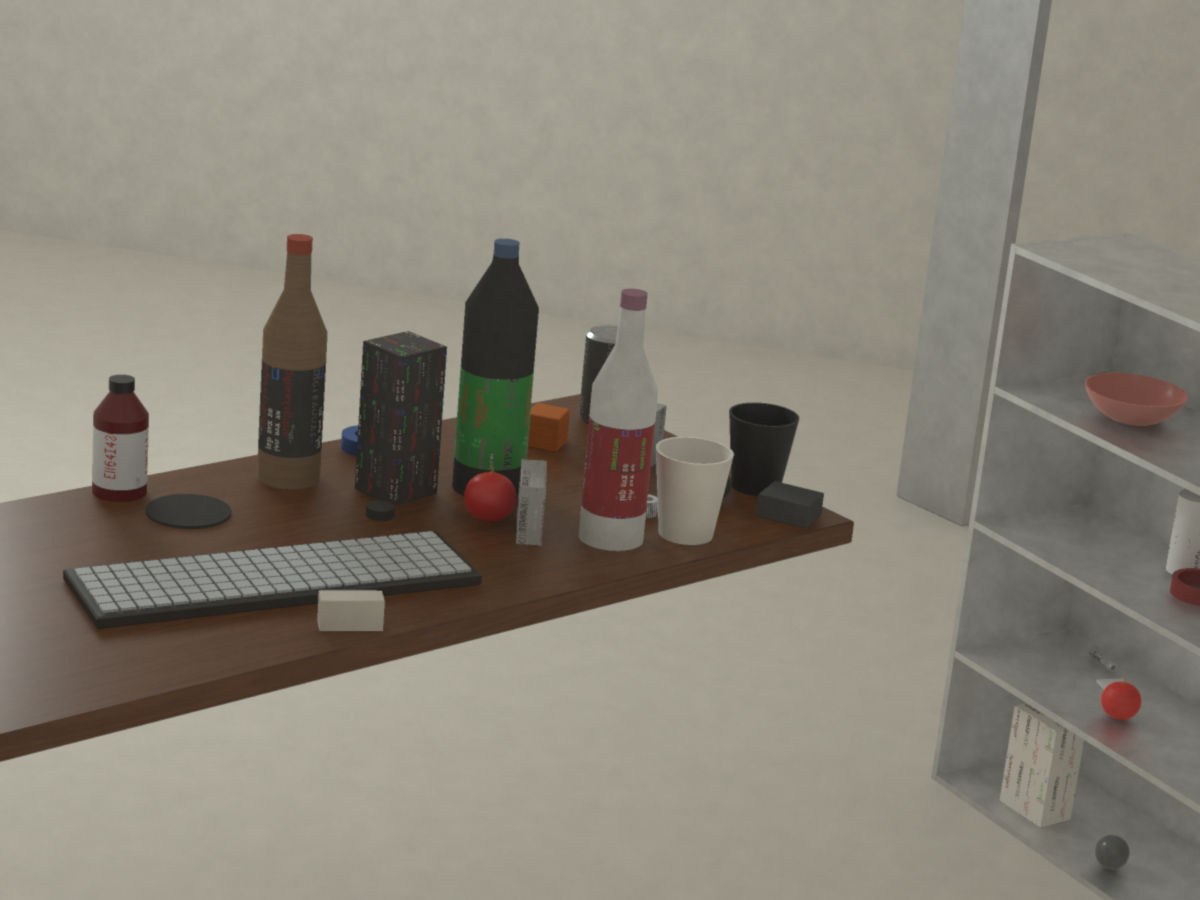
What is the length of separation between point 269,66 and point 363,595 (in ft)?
12.898

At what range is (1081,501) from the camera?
4114mm

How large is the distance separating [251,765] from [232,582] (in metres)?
1.375

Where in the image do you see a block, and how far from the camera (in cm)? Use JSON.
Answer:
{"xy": [350, 611], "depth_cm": 262.2}

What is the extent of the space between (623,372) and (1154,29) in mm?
3360

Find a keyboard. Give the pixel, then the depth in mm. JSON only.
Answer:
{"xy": [265, 578], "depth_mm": 2705}

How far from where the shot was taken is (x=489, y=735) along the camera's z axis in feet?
13.693

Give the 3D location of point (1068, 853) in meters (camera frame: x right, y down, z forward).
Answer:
(0.737, 0.635, 3.944)

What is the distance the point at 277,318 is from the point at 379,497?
0.802 feet

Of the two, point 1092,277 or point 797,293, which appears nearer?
point 1092,277

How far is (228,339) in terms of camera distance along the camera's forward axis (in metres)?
5.984

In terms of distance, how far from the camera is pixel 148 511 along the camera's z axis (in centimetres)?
287.8

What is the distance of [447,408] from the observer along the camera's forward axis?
566.3cm

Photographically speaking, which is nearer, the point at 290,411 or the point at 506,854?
the point at 290,411

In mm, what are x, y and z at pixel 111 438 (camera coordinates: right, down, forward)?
(-561, -13, 2879)

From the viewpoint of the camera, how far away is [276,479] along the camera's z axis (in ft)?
9.800

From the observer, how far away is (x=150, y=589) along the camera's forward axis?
2646 millimetres

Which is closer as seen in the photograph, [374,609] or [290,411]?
[374,609]

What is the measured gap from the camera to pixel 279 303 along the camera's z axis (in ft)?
9.634
